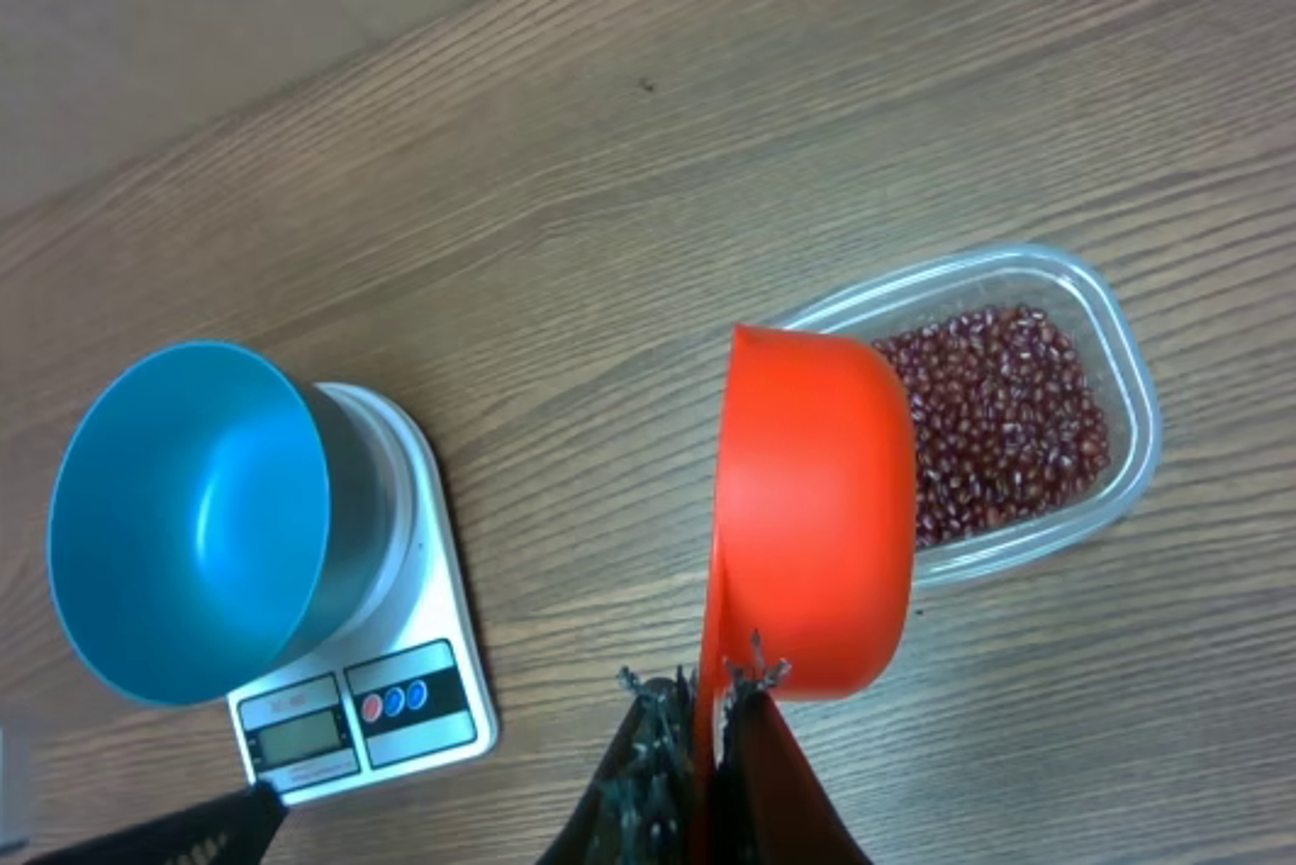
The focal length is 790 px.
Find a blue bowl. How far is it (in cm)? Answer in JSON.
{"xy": [220, 508], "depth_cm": 42.9}
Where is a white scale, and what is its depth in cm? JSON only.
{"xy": [366, 715], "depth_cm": 41.6}
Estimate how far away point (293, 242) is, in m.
0.497
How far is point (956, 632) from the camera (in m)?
0.361
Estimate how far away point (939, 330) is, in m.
0.347
